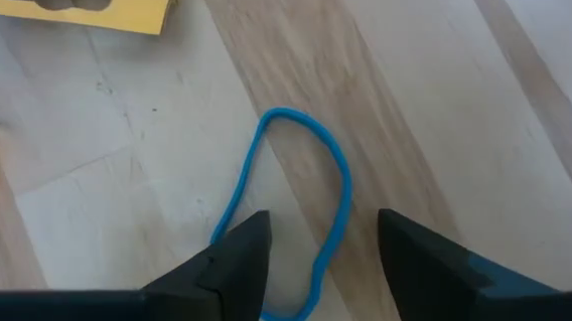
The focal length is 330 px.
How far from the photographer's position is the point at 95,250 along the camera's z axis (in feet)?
0.333

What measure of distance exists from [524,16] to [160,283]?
13.4cm

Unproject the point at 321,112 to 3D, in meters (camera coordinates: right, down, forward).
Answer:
(0.012, -0.015, 0.105)

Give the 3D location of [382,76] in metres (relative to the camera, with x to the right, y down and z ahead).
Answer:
(0.031, -0.027, 0.106)

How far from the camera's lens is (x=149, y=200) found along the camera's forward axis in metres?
0.103

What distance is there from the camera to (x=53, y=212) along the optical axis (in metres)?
0.103

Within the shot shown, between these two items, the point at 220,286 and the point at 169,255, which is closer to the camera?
the point at 220,286

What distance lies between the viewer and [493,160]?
10.3cm

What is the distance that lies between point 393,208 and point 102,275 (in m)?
0.093

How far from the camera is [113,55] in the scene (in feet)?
0.352

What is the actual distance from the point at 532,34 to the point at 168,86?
0.400ft

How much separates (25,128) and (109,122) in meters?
0.026

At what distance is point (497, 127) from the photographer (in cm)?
10.4

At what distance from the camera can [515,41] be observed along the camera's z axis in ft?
0.350

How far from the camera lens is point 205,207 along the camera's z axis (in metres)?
0.102

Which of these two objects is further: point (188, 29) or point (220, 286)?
point (188, 29)

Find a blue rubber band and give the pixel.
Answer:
(303, 200)
